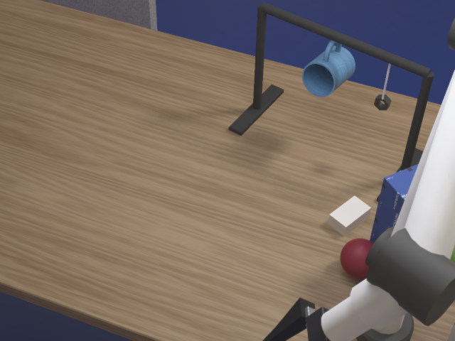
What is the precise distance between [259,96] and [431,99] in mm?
1574

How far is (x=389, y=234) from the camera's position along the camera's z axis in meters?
1.143

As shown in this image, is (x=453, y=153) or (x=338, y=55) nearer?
(x=453, y=153)

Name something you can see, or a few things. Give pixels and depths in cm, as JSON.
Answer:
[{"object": "nut", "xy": [380, 104], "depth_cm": 144.6}, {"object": "ball", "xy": [355, 257], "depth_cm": 131.4}]

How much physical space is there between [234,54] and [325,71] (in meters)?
0.324

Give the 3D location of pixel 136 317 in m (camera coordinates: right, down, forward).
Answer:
(-0.147, 0.237, 1.298)

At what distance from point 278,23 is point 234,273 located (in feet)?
6.959

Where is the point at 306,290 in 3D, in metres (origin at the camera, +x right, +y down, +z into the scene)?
(0.130, 0.200, 1.338)

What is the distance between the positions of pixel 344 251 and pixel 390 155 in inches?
12.10

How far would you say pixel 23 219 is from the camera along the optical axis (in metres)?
1.436

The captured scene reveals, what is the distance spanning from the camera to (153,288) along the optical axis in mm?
1337

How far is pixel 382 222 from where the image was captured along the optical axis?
1303mm

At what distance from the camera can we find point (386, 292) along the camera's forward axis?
0.825 metres

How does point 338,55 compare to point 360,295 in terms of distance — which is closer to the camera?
point 360,295

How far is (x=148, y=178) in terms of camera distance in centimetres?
150.8

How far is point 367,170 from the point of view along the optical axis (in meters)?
1.530

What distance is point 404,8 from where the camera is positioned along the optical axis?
3.407 m

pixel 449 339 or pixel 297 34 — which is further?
pixel 297 34
